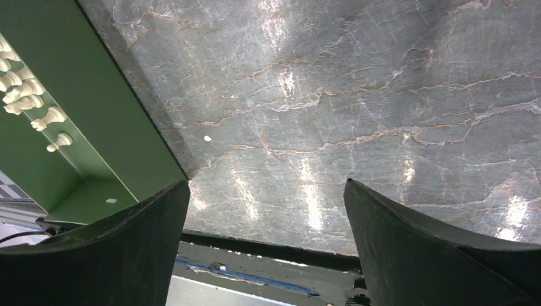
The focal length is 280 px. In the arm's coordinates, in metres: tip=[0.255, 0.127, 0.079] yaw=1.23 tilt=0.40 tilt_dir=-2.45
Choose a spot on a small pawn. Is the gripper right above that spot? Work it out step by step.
Small pawn: pixel (64, 140)
Spot straight below the gripper: (298, 120)
Offset right in the image ≈ -0.267 m
Offset up in the image ≈ -0.075 m
Image right, in the arm's axes = (cos(yaw), sin(yaw)) = (cos(1.23), sin(1.23)) = (0.334, 0.942)
Image up, in the arm's axes = (-sin(yaw), cos(yaw)) = (-0.942, 0.334)
Move = offset right × image right + offset up × image up = -0.267 × (0.334, 0.942) + (-0.075) × (-0.942, 0.334) = (-0.019, -0.277) m
Target = tip + move = (0.255, 0.127) + (-0.019, -0.277) = (0.236, -0.150) m
Length of the move = √((-0.019)² + (-0.277)²) = 0.278 m
Lined up (within 0.02 m)? 0.278 ≥ 0.02, so no
